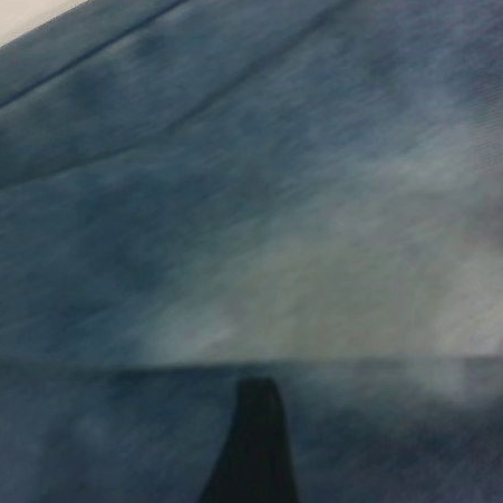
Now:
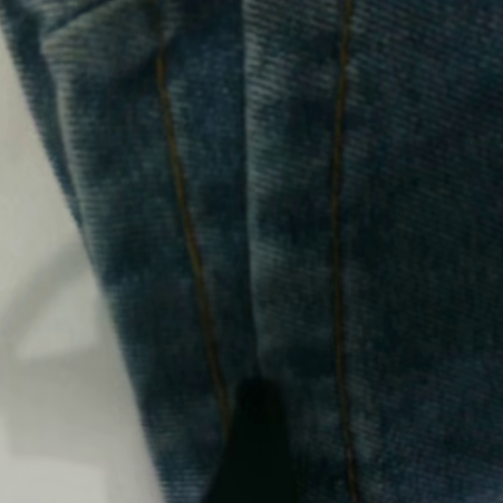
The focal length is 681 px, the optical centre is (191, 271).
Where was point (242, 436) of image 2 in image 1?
on the gripper
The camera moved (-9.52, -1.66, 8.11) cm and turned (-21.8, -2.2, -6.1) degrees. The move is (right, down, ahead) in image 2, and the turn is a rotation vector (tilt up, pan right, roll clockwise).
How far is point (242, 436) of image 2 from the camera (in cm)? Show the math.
Same point in image 1: it moves with the camera, so can't triangulate
Depth: about 10.3 cm
